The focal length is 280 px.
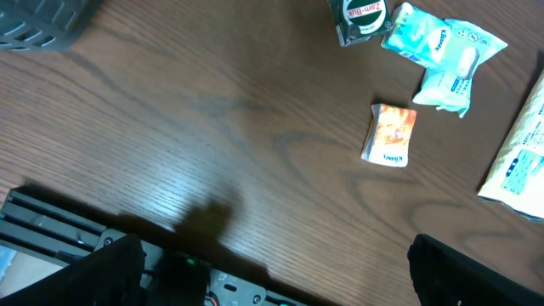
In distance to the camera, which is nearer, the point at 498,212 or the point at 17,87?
the point at 17,87

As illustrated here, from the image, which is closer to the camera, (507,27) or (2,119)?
(2,119)

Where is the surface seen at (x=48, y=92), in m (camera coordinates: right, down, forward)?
(-0.253, -0.069, 0.306)

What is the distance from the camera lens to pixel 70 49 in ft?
1.00

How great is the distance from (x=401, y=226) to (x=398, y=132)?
5.45 inches

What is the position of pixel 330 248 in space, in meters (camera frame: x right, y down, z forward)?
(0.075, 0.127, 0.369)

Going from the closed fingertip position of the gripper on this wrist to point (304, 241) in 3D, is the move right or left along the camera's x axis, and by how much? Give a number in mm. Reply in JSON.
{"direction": "right", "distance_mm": 41}

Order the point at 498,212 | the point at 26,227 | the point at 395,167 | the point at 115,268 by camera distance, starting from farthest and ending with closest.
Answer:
the point at 498,212 → the point at 395,167 → the point at 26,227 → the point at 115,268

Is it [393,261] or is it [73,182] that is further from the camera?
[393,261]

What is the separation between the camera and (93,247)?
0.31 meters

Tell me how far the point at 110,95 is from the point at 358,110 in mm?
302

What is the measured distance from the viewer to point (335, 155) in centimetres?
36.1

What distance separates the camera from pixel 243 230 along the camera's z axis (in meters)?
0.35

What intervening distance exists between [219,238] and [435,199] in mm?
302

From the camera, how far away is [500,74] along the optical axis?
0.39 meters

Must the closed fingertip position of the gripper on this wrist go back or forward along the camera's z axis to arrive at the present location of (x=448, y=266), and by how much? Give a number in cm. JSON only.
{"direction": "back", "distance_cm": 2.0}

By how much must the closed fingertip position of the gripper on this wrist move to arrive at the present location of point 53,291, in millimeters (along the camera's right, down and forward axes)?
(-47, -4, -36)

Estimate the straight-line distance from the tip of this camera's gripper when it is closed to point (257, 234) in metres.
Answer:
0.27

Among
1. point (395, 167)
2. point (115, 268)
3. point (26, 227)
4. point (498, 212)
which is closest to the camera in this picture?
point (115, 268)

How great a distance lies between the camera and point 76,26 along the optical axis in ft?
0.91

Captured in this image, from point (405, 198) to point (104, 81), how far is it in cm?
40.7

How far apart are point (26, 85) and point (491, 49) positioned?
56.1 cm

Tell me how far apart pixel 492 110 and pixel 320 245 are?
312 mm

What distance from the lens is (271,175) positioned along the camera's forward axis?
350mm

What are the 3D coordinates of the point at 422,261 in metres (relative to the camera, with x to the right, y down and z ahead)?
(0.048, 0.034, 0.087)

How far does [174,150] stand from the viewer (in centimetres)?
33.0

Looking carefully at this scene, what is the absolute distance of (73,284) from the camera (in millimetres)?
64
